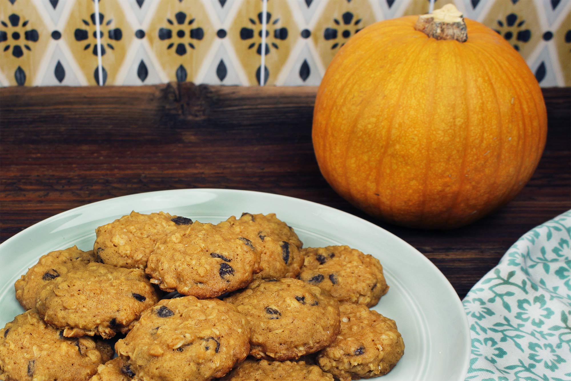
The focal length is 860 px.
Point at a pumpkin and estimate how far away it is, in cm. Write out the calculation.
Location: (428, 121)
Edge pixels: (313, 121), (546, 119)
Apparent span = sqrt((546 - 313)^2 + (121 - 119)^2) = 233 px
Physical span ≈ 16.2 cm
Depth = focal length * physical span / apparent span = 860 * 16.2 / 233 = 59.8 cm
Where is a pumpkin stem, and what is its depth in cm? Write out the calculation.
Location: (443, 24)
Edge pixels: (416, 21), (465, 26)
Apparent span = sqrt((465 - 416)^2 + (26 - 21)^2) = 49 px
Physical span ≈ 3.4 cm
Depth = focal length * physical span / apparent span = 860 * 3.4 / 49 = 59.7 cm
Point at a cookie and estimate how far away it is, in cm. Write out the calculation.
Location: (96, 299)
Edge pixels: (37, 307), (157, 293)
Apparent span = sqrt((157 - 37)^2 + (307 - 293)^2) = 121 px
Physical span ≈ 6.9 cm
Depth = focal length * physical span / apparent span = 860 * 6.9 / 121 = 49.0 cm
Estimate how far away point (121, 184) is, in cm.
68.4
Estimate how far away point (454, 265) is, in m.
0.606
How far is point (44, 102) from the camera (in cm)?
80.1
